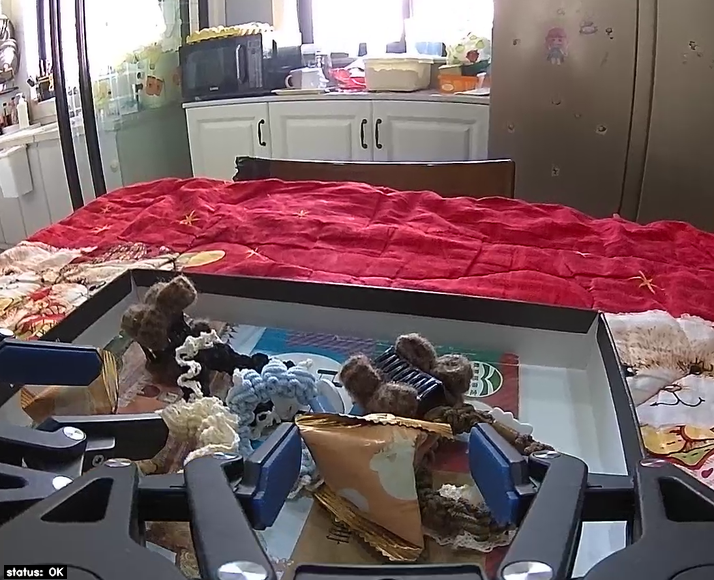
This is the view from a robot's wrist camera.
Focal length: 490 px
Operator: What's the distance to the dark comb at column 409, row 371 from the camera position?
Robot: Approx. 22.3 cm.
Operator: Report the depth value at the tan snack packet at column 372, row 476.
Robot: Approx. 14.3 cm.
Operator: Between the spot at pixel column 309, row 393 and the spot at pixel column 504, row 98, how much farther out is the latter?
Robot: Approx. 97.9 cm.
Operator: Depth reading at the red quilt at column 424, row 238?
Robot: Approx. 43.0 cm.
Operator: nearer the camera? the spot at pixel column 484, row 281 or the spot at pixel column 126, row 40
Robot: The spot at pixel column 484, row 281.
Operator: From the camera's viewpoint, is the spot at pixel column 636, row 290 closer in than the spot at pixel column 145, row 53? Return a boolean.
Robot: True
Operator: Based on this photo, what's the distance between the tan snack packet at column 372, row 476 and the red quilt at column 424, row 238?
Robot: Approx. 31.1 cm.
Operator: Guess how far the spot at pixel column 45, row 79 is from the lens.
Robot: Approx. 278.6 cm.
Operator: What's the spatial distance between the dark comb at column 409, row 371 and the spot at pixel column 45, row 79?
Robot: Approx. 381.4 cm.
